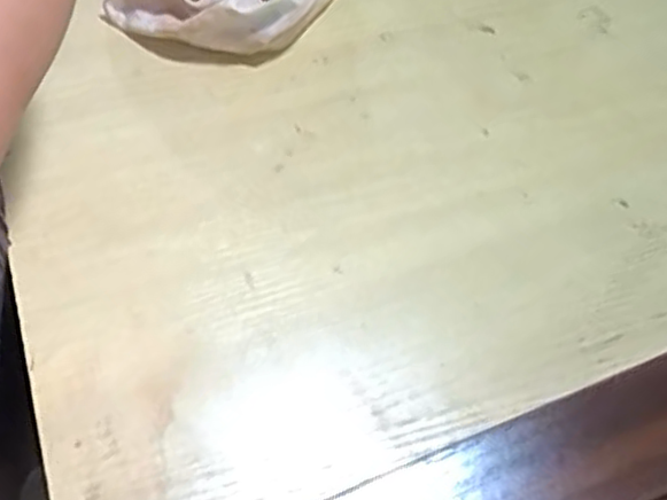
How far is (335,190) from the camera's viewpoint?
44.5cm

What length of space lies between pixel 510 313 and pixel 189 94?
0.723 feet

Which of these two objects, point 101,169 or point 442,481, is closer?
point 442,481

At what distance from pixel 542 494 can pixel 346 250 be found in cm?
14.7

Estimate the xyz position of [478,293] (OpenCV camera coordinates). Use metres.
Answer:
(0.072, 0.020, 0.430)

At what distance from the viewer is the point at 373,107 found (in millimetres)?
477

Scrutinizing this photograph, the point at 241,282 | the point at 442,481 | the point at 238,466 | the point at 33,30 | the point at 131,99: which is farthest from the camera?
the point at 131,99

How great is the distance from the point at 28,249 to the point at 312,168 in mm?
167

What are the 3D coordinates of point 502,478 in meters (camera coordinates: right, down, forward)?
(0.061, 0.085, 0.330)

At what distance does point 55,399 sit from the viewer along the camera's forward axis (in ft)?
1.196

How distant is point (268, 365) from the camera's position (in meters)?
0.393

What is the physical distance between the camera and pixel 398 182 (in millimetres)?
456

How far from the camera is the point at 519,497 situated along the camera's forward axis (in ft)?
1.074

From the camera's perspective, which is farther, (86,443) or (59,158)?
(59,158)

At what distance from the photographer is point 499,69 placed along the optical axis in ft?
1.647

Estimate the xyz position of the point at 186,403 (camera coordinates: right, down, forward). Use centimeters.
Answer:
(-7.1, 7.2, 37.6)

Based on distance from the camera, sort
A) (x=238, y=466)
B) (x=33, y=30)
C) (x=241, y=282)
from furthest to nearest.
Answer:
(x=241, y=282), (x=238, y=466), (x=33, y=30)

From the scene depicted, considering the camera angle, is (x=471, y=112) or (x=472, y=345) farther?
(x=471, y=112)

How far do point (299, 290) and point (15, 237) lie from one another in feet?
0.505

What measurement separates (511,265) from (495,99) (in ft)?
0.371

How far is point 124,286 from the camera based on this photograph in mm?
400

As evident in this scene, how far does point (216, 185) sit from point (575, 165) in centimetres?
20.8

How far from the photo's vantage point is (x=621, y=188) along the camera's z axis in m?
0.468
